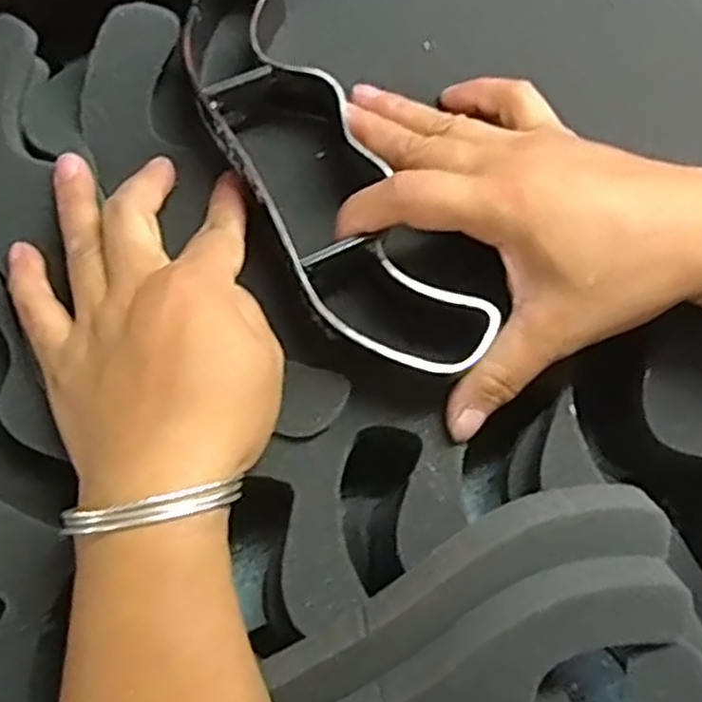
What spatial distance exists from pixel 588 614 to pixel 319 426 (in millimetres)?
120

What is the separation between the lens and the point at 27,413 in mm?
313

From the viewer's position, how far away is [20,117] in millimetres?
337

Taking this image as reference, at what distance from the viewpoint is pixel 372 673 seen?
26.5 cm

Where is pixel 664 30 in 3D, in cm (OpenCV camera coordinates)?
(15.0, -15.4, 38.1)

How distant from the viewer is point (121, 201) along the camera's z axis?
0.30 m

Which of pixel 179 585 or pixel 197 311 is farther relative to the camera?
pixel 197 311

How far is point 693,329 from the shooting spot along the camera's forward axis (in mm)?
330

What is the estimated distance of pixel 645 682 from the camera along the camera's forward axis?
273 millimetres

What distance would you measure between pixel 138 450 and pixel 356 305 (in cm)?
12.4

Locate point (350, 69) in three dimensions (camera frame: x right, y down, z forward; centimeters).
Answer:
(-0.1, -13.5, 37.2)

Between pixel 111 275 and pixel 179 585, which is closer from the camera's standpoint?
pixel 179 585

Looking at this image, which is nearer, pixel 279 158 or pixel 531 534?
pixel 531 534

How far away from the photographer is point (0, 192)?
32.5 centimetres

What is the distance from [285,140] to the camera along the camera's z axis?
1.164 ft

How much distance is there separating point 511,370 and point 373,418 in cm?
5.9

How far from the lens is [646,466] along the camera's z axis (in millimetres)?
361

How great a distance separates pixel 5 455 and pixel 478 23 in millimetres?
301

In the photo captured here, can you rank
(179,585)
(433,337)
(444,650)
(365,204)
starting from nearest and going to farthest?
(179,585) < (444,650) < (365,204) < (433,337)

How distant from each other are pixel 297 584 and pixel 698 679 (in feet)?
0.49

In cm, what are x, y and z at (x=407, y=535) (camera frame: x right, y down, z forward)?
(2.2, 7.3, 29.9)

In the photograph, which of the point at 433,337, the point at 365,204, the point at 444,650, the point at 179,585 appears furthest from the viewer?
the point at 433,337

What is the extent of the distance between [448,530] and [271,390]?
91mm
